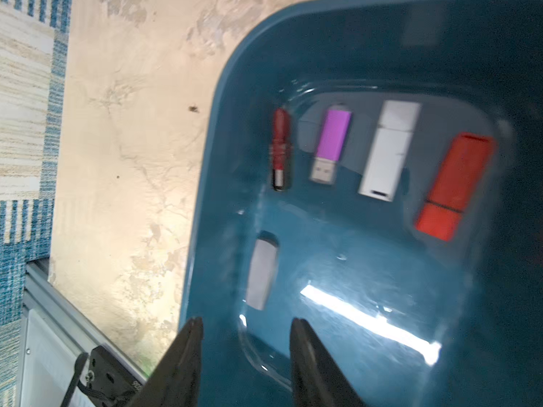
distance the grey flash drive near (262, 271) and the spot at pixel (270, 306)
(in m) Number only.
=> 0.030
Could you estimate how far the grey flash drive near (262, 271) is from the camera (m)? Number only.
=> 0.199
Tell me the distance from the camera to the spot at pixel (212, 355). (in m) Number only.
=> 0.174
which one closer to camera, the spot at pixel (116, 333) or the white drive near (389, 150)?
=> white drive near (389, 150)
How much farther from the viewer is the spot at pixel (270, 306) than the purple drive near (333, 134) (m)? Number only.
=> 0.032
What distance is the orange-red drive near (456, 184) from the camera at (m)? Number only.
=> 0.152
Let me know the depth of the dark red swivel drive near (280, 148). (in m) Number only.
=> 0.180
